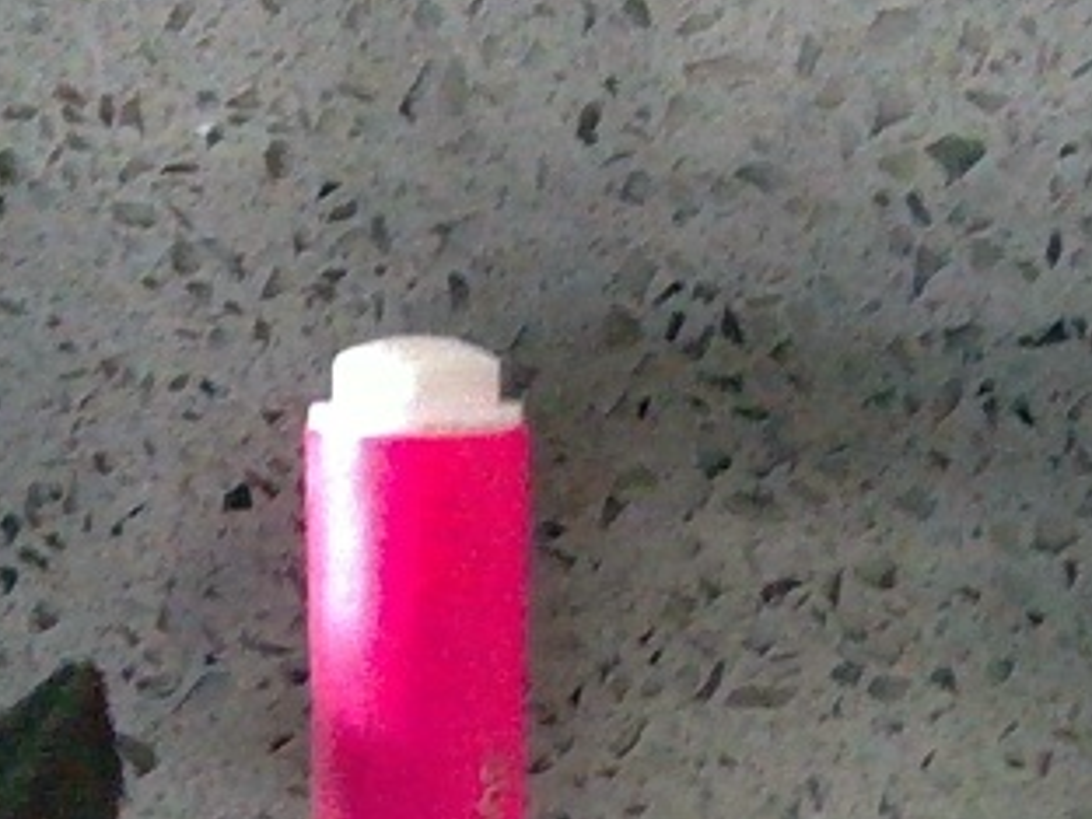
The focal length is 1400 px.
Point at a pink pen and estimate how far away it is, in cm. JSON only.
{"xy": [421, 523], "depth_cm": 9.5}
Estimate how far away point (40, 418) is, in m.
0.11
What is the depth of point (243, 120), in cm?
10.6
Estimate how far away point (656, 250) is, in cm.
10.4
